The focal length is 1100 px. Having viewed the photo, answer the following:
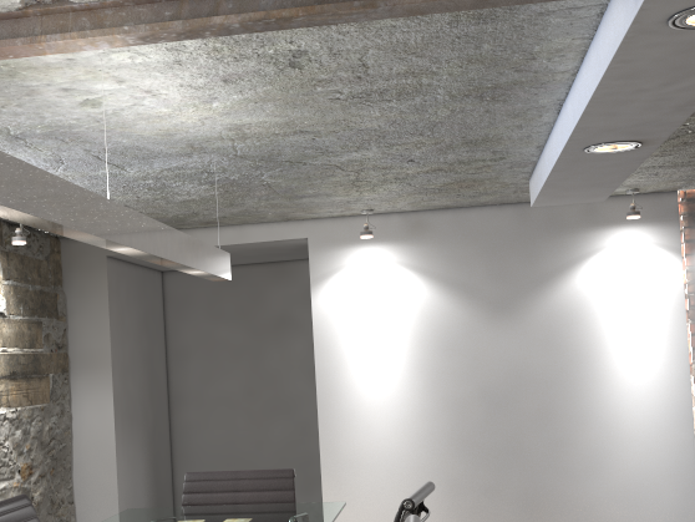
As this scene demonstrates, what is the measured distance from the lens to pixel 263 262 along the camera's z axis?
8179mm

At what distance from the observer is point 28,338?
6231 millimetres

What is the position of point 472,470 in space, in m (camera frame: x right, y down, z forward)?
(0.74, 1.25, 6.60)

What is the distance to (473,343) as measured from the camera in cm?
667

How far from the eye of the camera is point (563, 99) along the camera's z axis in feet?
13.1

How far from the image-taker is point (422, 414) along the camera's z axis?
6659 millimetres

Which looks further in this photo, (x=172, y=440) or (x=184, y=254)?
(x=172, y=440)

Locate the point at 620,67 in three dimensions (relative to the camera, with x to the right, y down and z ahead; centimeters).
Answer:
(72, -51, 304)

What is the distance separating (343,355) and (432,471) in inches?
34.5

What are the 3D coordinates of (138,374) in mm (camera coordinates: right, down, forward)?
(-1428, 776, 7458)

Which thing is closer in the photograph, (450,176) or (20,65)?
(20,65)

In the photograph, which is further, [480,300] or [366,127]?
[480,300]

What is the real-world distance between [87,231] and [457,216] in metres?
4.23

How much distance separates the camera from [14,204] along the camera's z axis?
2249mm

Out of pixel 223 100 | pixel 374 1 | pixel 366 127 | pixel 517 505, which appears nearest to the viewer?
pixel 374 1

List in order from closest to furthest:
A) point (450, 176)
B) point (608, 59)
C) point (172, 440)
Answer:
1. point (608, 59)
2. point (450, 176)
3. point (172, 440)

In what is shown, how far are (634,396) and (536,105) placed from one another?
9.88ft

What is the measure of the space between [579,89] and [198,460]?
5295 millimetres

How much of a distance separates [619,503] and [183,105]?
4.04 metres

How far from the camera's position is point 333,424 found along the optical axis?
6703mm

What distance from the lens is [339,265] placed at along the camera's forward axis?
6.78 meters

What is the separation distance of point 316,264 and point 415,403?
1.03 meters

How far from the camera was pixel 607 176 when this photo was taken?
495 cm
